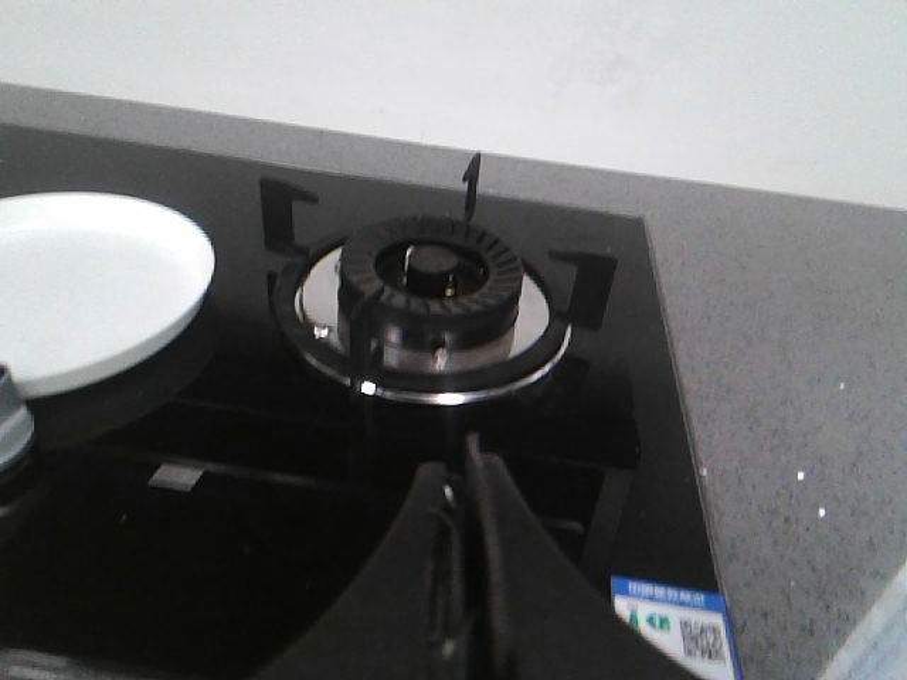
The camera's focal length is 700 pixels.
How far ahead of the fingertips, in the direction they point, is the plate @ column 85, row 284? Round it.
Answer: Estimated 30 cm.
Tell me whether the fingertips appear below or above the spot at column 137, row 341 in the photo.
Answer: In the photo, the fingertips are below the spot at column 137, row 341.
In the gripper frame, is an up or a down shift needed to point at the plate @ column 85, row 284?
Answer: You'd move down.
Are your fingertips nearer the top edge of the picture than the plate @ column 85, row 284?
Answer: No.
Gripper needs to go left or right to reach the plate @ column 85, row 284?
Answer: The plate @ column 85, row 284? left.
